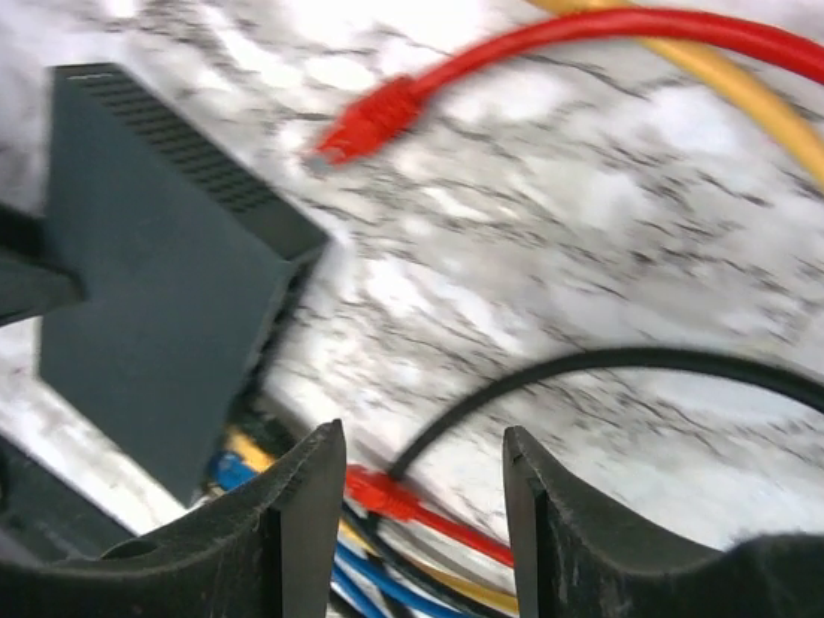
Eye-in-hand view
To bring the tool in line with the red plug at (376, 118), nudge it left.
The depth at the red plug at (376, 118) is 15.5 cm.
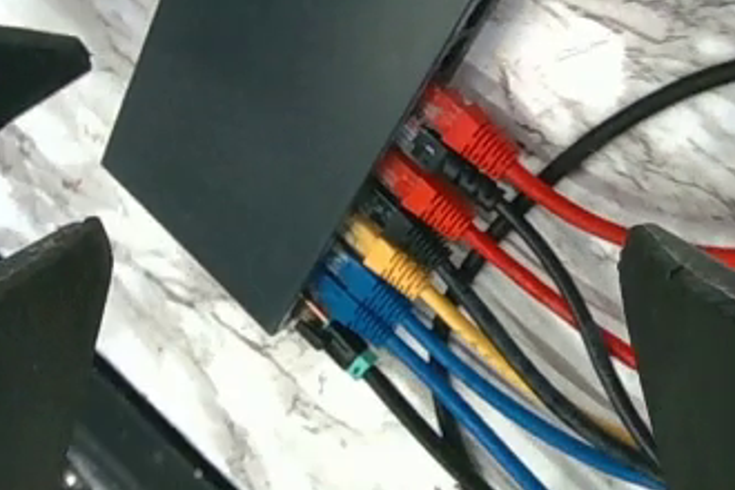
To bring the tool in line with the red plug at (446, 212), nudge it right.
The depth at the red plug at (446, 212) is 27.5 cm.
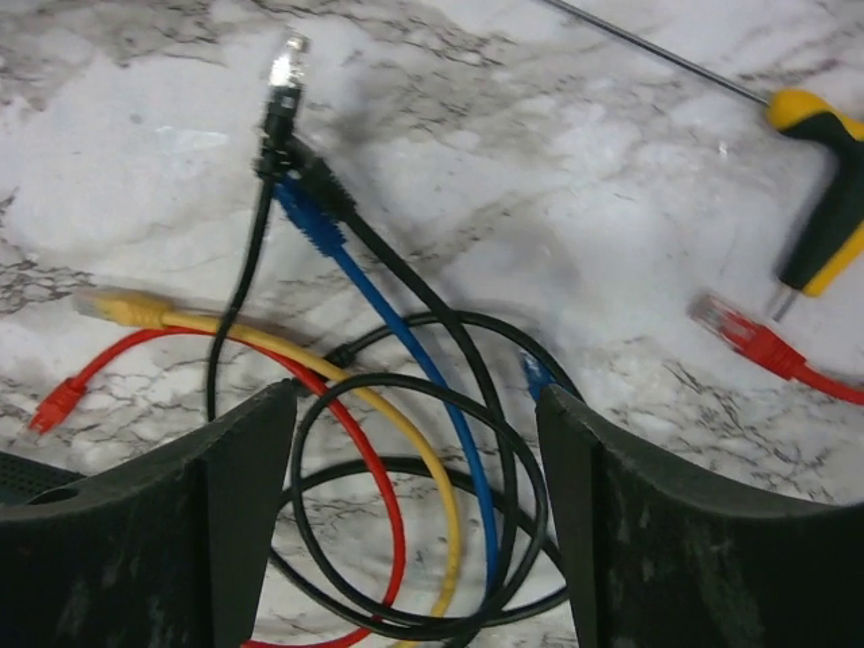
To bring the tool in line with the red plug at (61, 401), nudge it left.
The depth at the red plug at (61, 401) is 25.8 cm.
